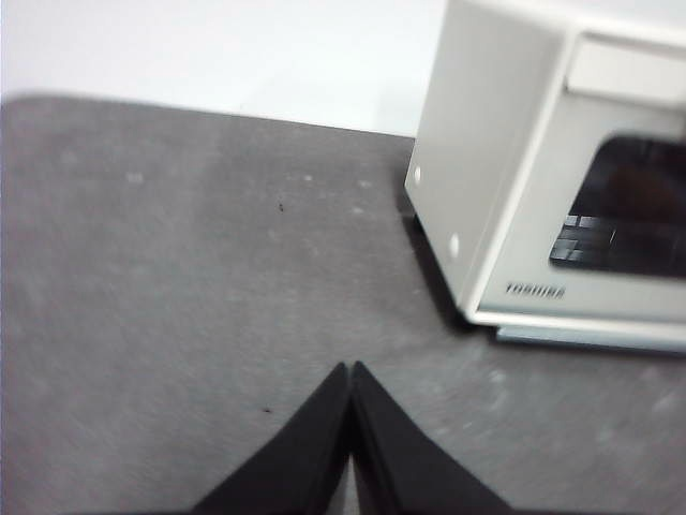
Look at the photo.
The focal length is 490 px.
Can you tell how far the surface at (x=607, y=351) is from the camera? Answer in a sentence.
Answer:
From where the picture was taken, the surface at (x=607, y=351) is about 14.5 inches away.
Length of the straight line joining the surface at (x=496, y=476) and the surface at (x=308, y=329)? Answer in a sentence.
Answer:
The 3D distance between the surface at (x=496, y=476) and the surface at (x=308, y=329) comes to 5.7 inches.
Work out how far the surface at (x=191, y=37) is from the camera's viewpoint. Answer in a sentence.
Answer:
The distance between the lens and the surface at (x=191, y=37) is 25.4 inches.
